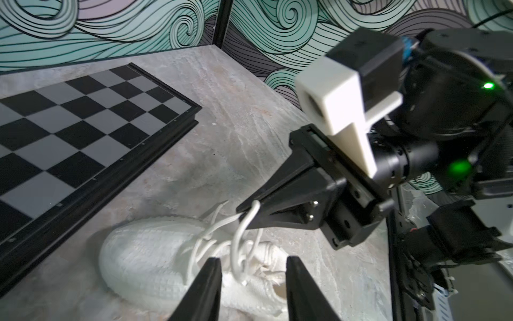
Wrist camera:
the shoe at x=155, y=252 offset from the gripper tips along pointing direction (meters):
0.072
claw alignment to the green glow at x=460, y=167 (meters; positive means right and up):
+0.197, +0.008
the green glow at x=460, y=167 offset from the gripper tips along pointing direction (meters):
0.088
